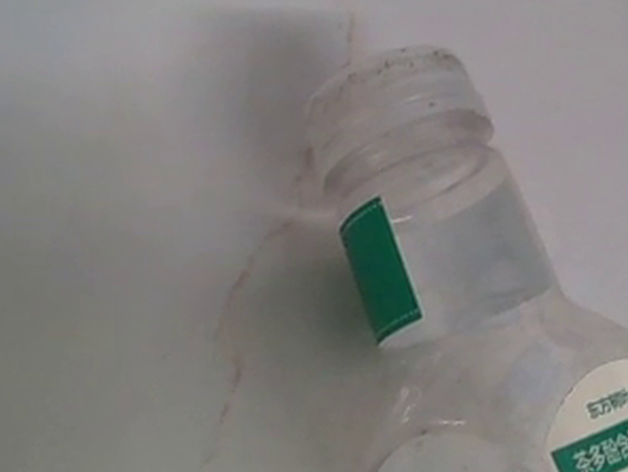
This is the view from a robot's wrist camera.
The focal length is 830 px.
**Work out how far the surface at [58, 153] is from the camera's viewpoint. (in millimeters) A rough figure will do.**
175 millimetres

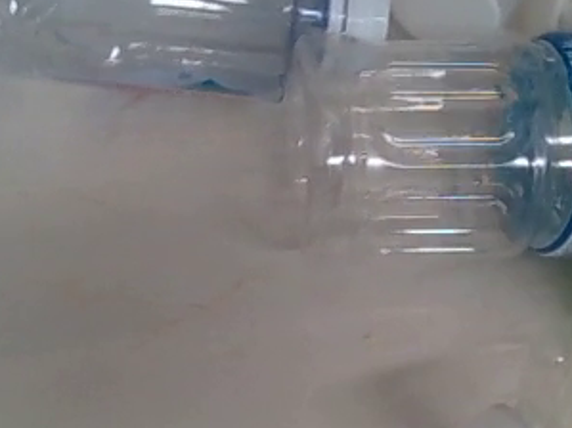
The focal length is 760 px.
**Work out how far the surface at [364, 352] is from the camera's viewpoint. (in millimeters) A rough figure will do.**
225 millimetres

